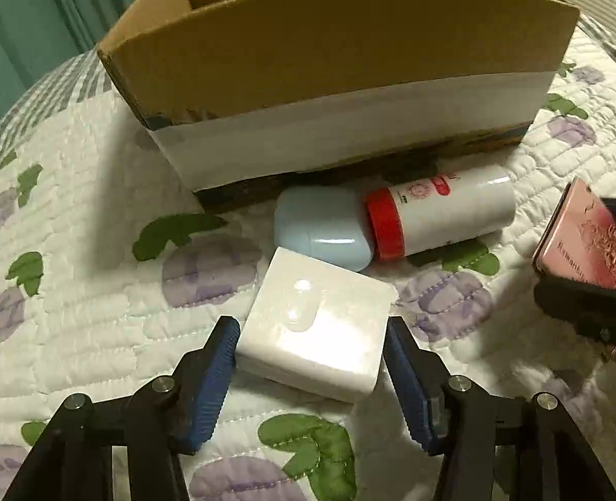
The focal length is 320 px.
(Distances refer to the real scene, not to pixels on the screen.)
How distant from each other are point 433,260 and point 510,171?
0.08m

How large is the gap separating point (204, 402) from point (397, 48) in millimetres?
133

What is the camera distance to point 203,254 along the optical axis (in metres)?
0.15

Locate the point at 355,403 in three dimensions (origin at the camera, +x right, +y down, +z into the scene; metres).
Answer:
(0.019, 0.060, 0.113)

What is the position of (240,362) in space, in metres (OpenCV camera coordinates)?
(-0.025, 0.041, 0.110)

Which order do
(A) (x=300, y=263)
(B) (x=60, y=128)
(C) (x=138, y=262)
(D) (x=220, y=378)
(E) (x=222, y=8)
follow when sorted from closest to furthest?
(E) (x=222, y=8)
(D) (x=220, y=378)
(A) (x=300, y=263)
(C) (x=138, y=262)
(B) (x=60, y=128)

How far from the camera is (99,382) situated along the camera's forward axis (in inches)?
4.42

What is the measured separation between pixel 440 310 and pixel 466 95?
0.10 meters

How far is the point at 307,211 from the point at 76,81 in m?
0.34

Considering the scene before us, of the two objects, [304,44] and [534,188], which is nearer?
[304,44]

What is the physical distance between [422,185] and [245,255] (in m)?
0.09

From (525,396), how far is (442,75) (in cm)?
14.4

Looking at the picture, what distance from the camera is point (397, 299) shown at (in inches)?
5.60

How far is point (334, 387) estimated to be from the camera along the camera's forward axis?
4.06 inches

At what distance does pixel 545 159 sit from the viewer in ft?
0.53

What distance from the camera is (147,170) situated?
177 mm

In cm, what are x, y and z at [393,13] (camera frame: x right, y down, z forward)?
(2.9, -8.1, 8.2)

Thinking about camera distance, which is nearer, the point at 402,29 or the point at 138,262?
the point at 402,29

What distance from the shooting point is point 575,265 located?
0.10 meters

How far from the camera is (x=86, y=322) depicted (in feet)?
0.41

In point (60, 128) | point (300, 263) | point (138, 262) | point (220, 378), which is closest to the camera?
point (220, 378)

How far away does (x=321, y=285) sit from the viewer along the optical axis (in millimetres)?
119

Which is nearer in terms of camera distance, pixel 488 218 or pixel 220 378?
pixel 220 378
